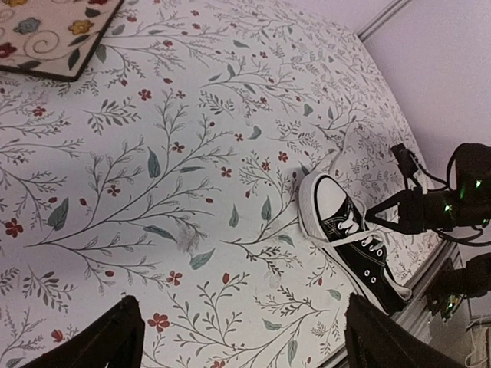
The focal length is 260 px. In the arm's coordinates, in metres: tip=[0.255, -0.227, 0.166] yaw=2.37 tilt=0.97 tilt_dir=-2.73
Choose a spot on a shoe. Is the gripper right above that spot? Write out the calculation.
Shoe: at (334, 225)
Going straight down, the gripper lands at: (162, 296)
Error right in the image: about 0.193 m
Error up in the image: about 0.083 m
Image right, in the arm's axes = (cos(yaw), sin(yaw)) = (cos(2.37), sin(2.37)) = (-0.717, 0.697)
Image up, in the arm's axes = (-sin(yaw), cos(yaw)) = (-0.697, -0.717)
Move = error right * image right + error up * image up = 0.193 * (-0.717, 0.697) + 0.083 * (-0.697, -0.717) = (-0.196, 0.075) m
New position = tip + move = (0.255, -0.227) + (-0.196, 0.075) = (0.059, -0.152) m
Length of the move = sqrt((-0.196)^2 + 0.075^2) = 0.210 m
Lined up (within 0.02 m)? 0.210 >= 0.02, so no
